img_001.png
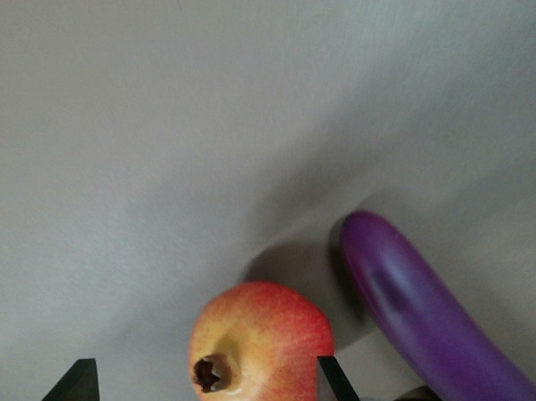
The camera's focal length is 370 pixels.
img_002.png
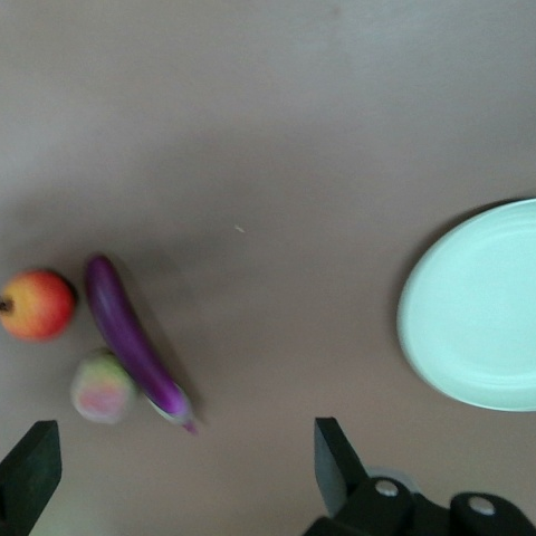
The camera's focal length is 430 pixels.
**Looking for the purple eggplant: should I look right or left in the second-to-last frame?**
right

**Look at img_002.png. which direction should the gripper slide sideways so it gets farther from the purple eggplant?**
right

